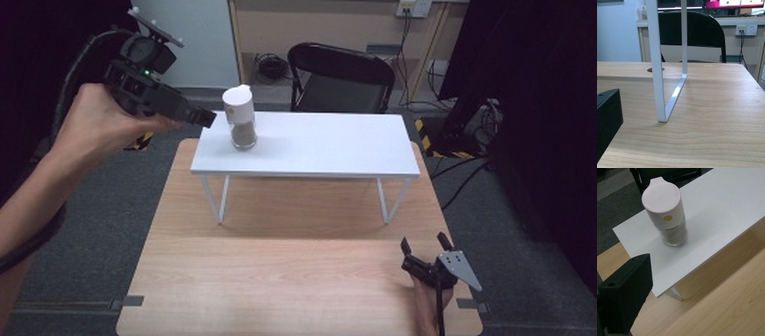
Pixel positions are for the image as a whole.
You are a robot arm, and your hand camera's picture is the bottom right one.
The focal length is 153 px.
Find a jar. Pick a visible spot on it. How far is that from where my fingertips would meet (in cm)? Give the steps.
Where the fingertips would meet: pixel (709, 262), depth ≈ 11.4 cm
Jar: pixel (664, 211), depth ≈ 24.3 cm
Ahead = object depth - fingertip depth = 24.3 - 11.4 = 12.9 cm
Right of the fingertips ≈ -6.1 cm
Down from the fingertips ≈ -7.2 cm
Straight-line distance = √(ahead² + right² + down²) = √(12.9² + (-6.1)² + (-7.2)²) = 16.0 cm
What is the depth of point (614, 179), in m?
1.654
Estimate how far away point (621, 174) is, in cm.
168.1
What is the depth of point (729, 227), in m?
0.389
